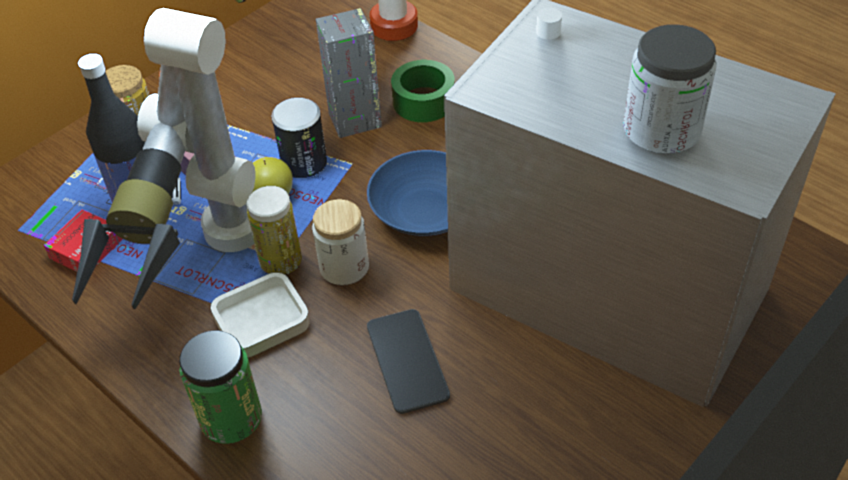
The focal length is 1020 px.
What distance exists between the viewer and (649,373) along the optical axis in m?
1.328

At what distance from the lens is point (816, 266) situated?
1.461 m

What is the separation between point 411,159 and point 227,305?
36.9cm

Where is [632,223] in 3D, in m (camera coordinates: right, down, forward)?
(0.236, -0.019, 1.158)

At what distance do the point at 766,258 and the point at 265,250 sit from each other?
2.194ft

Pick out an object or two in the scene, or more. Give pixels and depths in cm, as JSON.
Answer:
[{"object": "jar", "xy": [670, 88], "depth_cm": 104.4}]

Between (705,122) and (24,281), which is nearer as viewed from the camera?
(705,122)

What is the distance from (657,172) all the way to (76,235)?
870 millimetres

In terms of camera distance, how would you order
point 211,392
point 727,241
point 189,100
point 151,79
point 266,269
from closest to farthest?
point 727,241
point 211,392
point 189,100
point 266,269
point 151,79

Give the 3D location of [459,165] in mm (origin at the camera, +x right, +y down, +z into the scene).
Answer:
(44, -92, 1260)

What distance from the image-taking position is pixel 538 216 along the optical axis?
4.073 feet

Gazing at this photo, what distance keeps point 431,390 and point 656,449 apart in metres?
0.294

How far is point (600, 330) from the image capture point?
4.347ft

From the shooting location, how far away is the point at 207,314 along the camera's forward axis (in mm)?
1443

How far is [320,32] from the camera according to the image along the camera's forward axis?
1.565m

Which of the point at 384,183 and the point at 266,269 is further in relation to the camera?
the point at 384,183

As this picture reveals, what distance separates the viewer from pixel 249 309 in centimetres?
144.1

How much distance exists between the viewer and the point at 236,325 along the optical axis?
1.423 m
